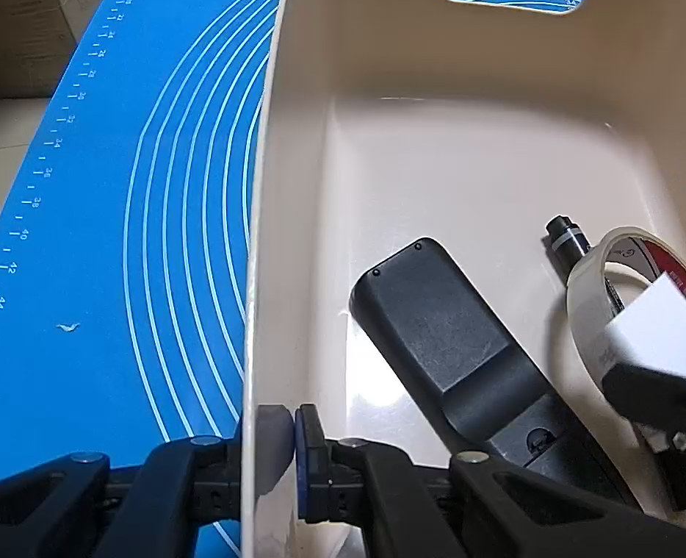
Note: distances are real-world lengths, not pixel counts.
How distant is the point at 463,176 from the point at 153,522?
23.3 centimetres

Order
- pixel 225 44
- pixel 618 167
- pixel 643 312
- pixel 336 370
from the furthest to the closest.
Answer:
pixel 225 44
pixel 618 167
pixel 336 370
pixel 643 312

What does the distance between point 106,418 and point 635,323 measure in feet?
0.665

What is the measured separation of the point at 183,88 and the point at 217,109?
0.092 feet

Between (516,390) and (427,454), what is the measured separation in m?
0.042

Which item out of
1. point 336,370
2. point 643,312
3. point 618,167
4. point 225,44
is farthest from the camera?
point 225,44

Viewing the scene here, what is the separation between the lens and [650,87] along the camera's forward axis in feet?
0.827

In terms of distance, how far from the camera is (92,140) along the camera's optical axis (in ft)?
0.901

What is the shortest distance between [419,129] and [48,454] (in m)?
0.238

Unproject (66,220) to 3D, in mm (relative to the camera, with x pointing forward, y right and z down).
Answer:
(251, -139, -30)

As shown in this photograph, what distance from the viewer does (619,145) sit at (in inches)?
11.03

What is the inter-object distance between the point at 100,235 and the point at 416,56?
0.603 ft

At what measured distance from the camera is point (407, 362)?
21.1cm

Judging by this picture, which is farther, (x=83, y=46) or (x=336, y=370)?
(x=83, y=46)

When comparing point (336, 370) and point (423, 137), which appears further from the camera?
point (423, 137)

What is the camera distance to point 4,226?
248mm

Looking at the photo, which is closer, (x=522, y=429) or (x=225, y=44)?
(x=522, y=429)

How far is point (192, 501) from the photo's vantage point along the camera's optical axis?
86 millimetres

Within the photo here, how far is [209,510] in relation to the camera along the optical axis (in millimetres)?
91

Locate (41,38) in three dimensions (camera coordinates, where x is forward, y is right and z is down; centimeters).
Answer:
(77.4, -50.7, -42.0)

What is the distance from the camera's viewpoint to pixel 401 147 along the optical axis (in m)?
0.273

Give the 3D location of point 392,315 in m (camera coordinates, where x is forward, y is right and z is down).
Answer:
(0.215, 0.020, 0.014)

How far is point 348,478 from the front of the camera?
99 mm
